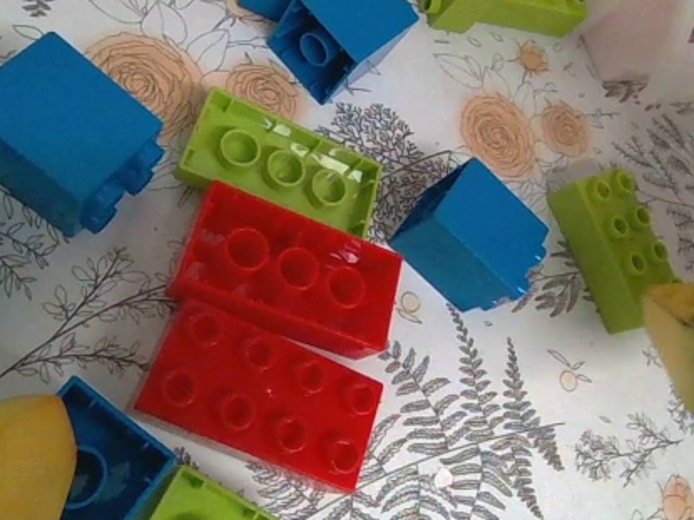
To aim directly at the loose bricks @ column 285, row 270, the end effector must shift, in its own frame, down.
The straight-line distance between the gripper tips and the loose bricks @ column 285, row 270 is 10 cm.
